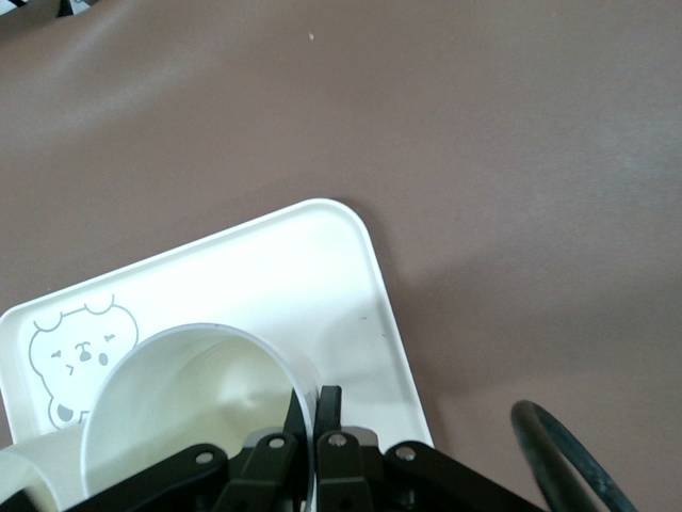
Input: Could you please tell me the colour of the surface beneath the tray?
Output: Brown
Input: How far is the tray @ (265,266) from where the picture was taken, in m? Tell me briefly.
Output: Around 0.277 m.
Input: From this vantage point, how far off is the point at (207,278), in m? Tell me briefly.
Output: Depth: 0.288 m.
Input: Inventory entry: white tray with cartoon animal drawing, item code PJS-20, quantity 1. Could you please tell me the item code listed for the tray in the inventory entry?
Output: PJS-20
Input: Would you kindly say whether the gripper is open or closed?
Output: Closed, pinching the cup's wall
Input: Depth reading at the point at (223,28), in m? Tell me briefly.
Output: Looks like 0.286 m.
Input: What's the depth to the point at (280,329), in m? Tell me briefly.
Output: Around 0.275 m.
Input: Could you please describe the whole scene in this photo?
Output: A white tray with a simple cartoon animal drawn on it lies on a smooth, slightly creased surface. White cups are at the lower left, with a black gripper at the rim of one of them. A dark, curved cable-like object is visible at the lower right.
